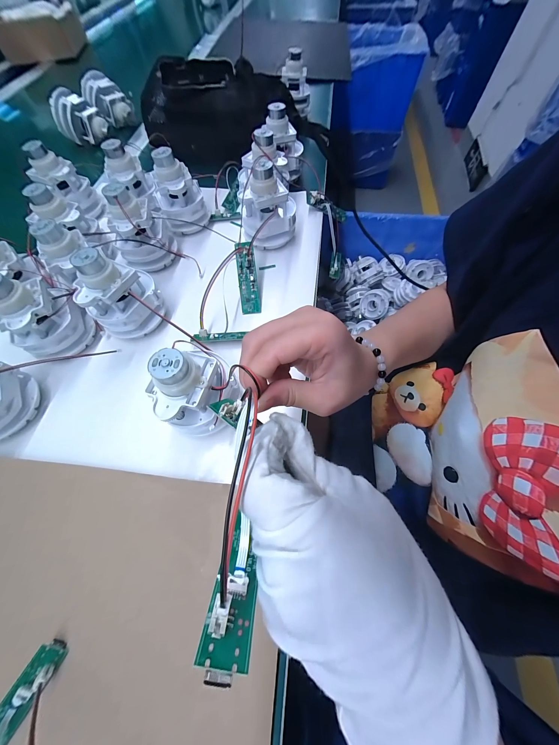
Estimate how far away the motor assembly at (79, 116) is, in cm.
45.0
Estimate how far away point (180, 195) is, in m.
0.29
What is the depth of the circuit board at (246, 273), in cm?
28.4
